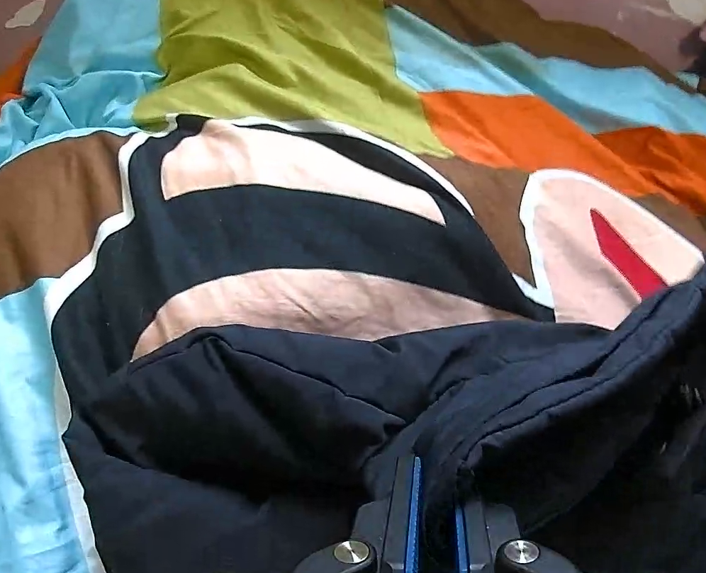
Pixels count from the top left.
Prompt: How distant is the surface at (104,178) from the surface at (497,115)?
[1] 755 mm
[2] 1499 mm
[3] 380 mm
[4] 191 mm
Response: 3

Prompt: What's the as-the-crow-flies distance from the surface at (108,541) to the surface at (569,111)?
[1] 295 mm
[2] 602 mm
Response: 2

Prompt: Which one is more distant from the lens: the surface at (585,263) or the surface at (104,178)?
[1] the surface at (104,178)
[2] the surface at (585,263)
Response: 2

